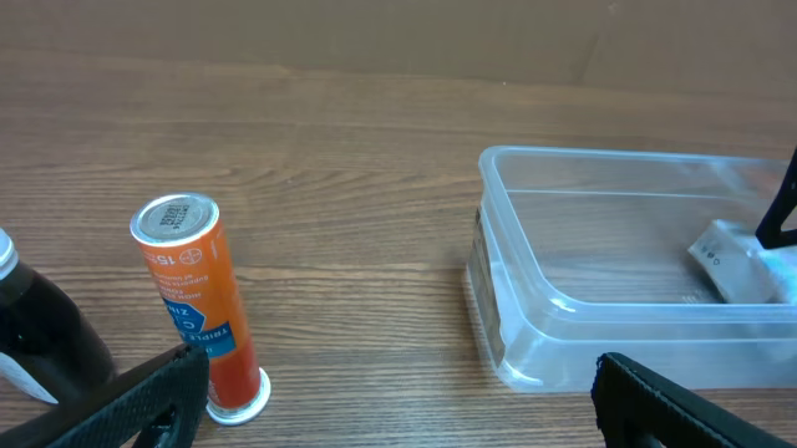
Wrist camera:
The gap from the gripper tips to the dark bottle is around 174 mm.
